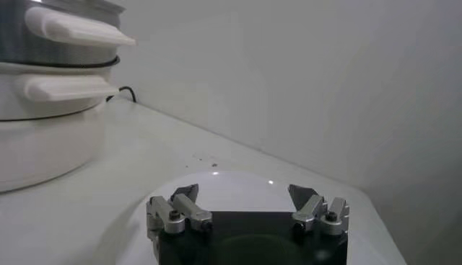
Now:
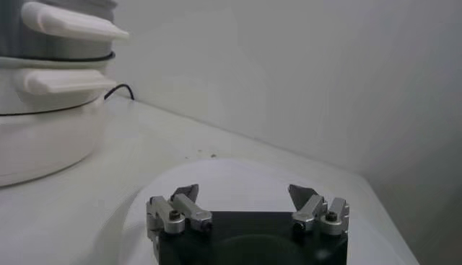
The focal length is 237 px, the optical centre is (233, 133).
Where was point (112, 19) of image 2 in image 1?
[118, 25]
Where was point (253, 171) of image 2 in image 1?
[254, 183]
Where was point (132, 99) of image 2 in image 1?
[134, 101]
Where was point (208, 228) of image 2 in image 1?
on the gripper
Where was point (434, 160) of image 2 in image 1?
[438, 178]
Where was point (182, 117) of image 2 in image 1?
[184, 122]
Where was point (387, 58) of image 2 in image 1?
[394, 73]
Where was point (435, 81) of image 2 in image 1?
[442, 98]
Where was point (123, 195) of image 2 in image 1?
[121, 205]
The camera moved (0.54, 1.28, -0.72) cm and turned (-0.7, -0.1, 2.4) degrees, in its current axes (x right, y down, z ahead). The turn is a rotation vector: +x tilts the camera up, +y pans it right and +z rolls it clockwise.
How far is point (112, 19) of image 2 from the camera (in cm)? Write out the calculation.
Same point in image 1: (118, 25)
Lens distortion: small
Corrected for the turn = (118, 25) rotated by (0.7, 0.1, -2.4) degrees = (113, 27)
Parallax in y = 27 - 19 = 8 px, too small to triangulate
Estimated depth: about 30.7 cm
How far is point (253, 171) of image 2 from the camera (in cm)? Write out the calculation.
Same point in image 1: (254, 183)
Lens distortion: small
Corrected for the turn = (254, 183) rotated by (0.7, 0.1, -2.4) degrees = (256, 179)
Parallax in y = 179 - 171 = 8 px, too small to triangulate
Estimated depth: about 40.6 cm
